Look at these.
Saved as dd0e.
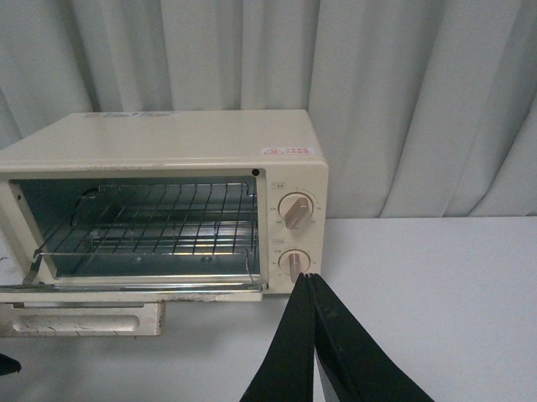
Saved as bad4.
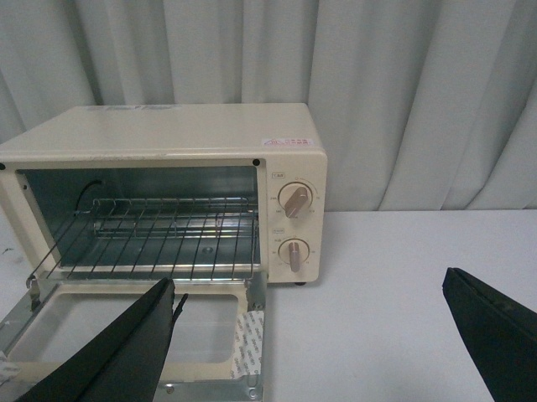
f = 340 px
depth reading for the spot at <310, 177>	34.8 centimetres
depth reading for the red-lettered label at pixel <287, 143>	35.8 centimetres
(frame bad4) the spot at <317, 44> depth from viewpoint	45.5 centimetres
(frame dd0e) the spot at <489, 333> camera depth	40.1 centimetres
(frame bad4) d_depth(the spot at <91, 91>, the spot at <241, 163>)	15.7 centimetres
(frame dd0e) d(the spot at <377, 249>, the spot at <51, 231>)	46.1 centimetres
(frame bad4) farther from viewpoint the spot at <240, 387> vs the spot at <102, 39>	the spot at <102, 39>
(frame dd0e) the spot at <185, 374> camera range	35.5 centimetres
